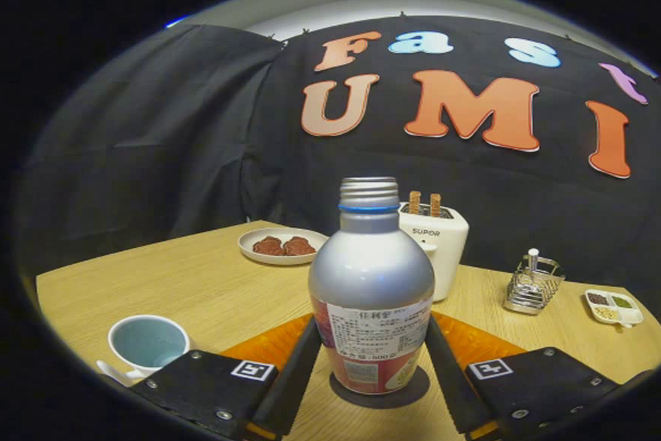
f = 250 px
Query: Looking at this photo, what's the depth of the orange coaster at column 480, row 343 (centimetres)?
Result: 10 centimetres
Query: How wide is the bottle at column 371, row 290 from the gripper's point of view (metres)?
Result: 0.06 metres
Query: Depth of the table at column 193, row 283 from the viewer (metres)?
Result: 0.33 metres
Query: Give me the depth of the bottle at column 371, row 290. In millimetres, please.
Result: 103 millimetres
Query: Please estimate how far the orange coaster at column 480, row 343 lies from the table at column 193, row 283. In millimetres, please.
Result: 419 millimetres
